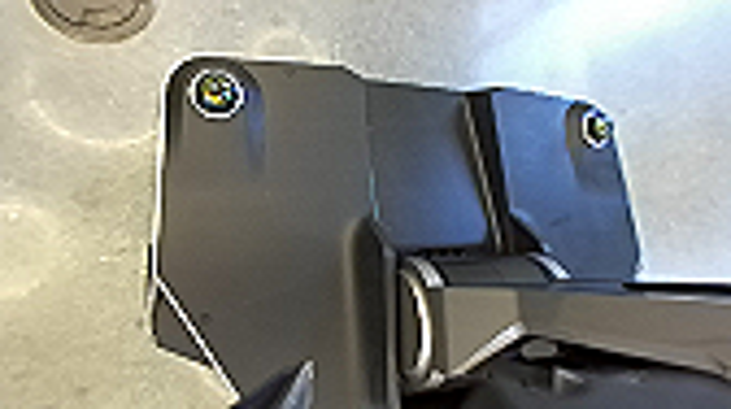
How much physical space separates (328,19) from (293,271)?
615 millimetres

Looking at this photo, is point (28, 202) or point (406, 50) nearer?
point (28, 202)

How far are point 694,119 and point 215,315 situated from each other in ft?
4.53

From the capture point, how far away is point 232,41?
751 millimetres

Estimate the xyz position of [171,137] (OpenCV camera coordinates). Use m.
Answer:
(-0.200, -0.070, 0.408)

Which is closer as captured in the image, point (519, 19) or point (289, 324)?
point (289, 324)

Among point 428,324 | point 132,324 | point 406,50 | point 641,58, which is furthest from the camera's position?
point 641,58

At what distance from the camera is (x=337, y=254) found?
1.405 feet

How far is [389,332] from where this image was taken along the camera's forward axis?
398mm

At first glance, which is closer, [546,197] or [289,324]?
[289,324]

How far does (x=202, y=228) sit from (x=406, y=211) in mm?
244

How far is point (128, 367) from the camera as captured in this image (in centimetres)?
64.6

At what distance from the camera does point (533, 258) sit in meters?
0.44

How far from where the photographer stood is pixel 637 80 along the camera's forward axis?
3.563 feet

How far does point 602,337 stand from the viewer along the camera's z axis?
241 mm

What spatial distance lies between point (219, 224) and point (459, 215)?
1.009 feet

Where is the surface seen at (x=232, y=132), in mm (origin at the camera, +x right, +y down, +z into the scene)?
(-144, -78, 428)

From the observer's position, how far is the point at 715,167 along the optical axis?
3.779ft

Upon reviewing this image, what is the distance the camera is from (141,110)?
681 mm

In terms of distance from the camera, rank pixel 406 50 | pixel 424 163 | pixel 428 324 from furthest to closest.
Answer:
pixel 406 50
pixel 424 163
pixel 428 324

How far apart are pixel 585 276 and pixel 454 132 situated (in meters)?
0.27

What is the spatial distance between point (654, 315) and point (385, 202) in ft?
1.04

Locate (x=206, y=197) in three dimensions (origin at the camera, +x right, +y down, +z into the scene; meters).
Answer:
(-0.164, -0.007, 0.409)
